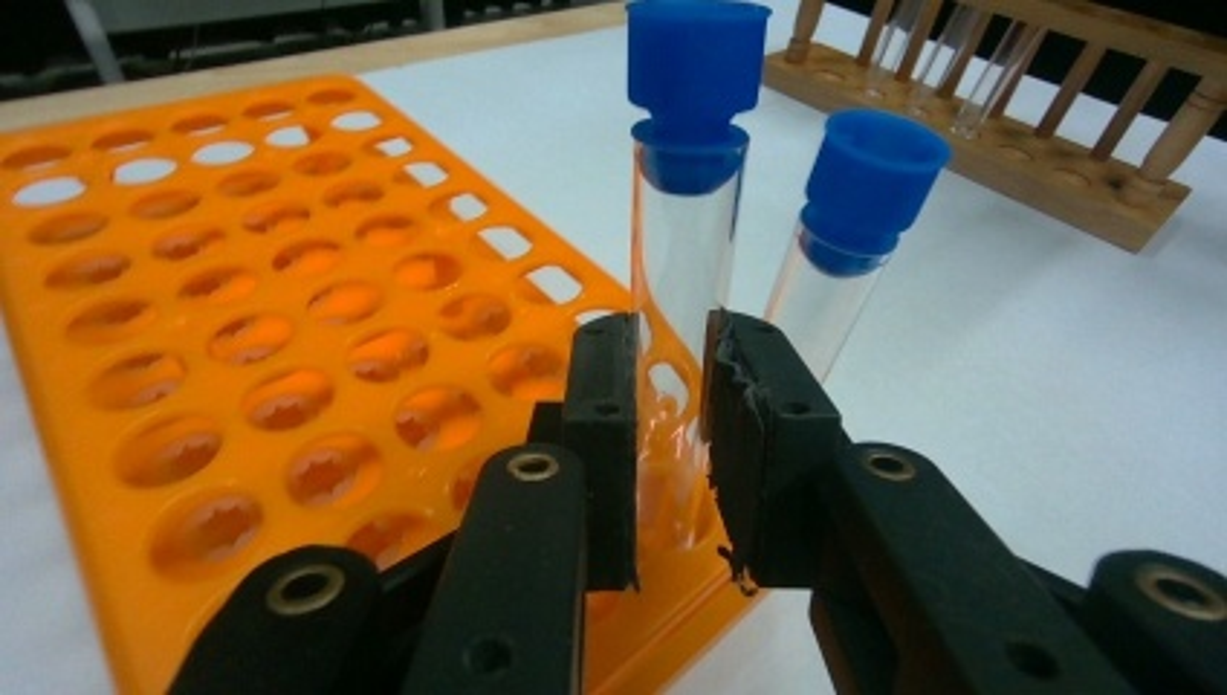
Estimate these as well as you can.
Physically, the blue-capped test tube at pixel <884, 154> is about 3.3 cm in length.
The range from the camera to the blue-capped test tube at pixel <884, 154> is 8.1 cm.
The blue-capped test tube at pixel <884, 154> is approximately 1.4 cm in width.
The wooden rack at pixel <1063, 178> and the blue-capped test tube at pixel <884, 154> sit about 32.4 cm from each other.
